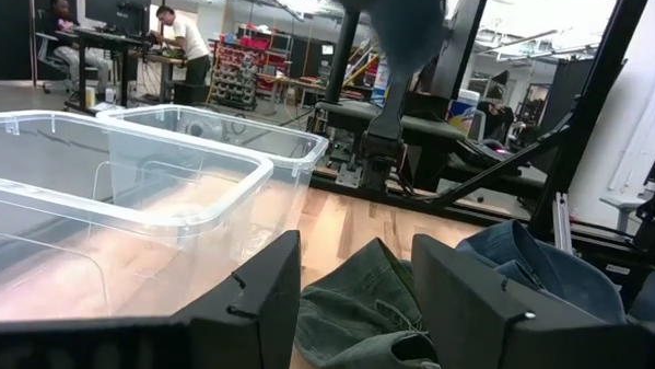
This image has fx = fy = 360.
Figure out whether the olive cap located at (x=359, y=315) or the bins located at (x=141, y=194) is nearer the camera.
olive cap
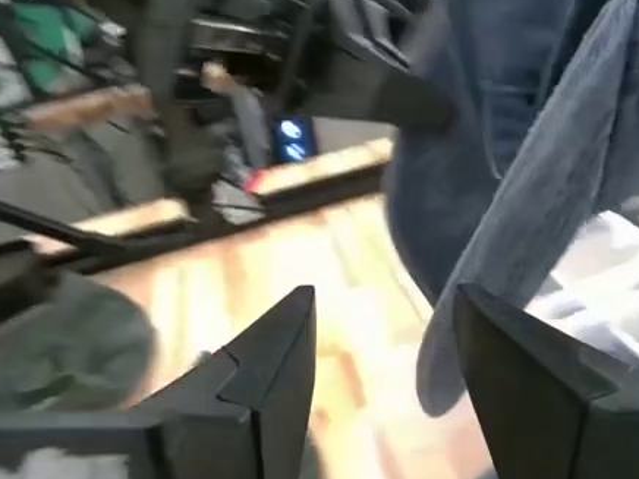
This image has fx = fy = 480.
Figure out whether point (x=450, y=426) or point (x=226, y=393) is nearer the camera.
point (x=226, y=393)
